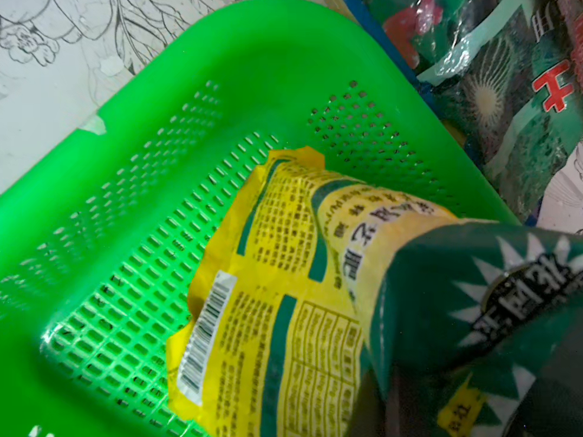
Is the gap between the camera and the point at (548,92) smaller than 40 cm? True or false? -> true
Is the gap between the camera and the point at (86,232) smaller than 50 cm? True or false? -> true
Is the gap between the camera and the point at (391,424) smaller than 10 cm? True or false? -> true
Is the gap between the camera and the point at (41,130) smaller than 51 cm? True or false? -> true
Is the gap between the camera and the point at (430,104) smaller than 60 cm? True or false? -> true
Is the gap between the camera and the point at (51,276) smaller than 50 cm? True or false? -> true
